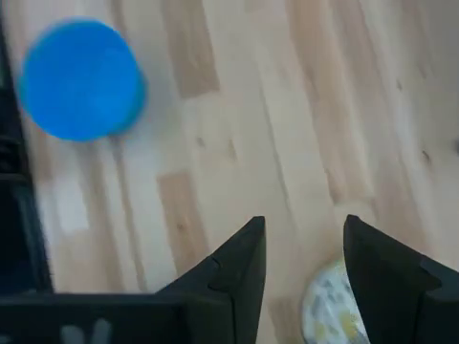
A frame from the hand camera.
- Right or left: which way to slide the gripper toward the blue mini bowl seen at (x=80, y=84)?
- Left.
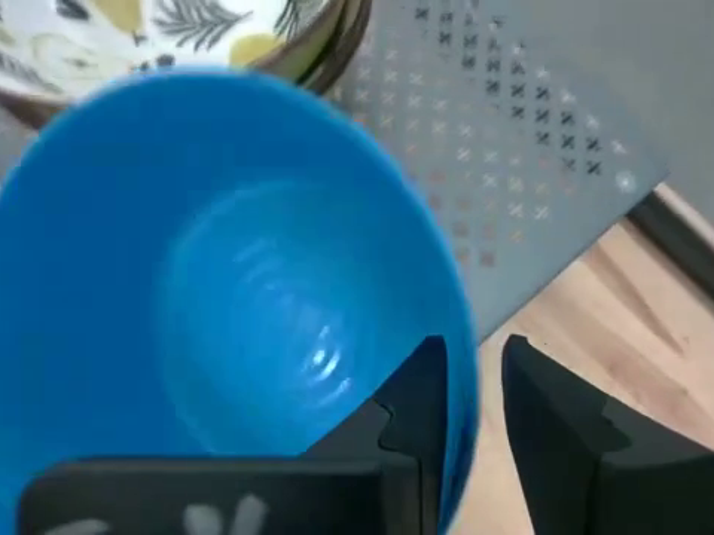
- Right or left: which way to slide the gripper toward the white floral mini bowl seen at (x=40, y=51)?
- Left.
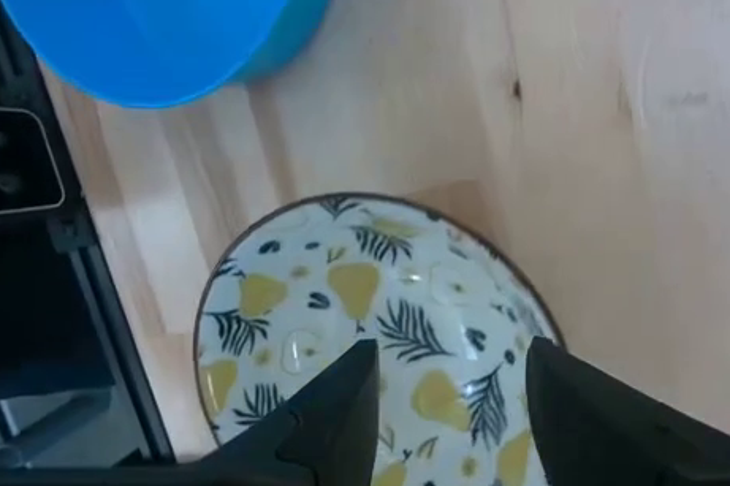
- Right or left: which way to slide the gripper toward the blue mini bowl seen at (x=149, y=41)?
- Left.
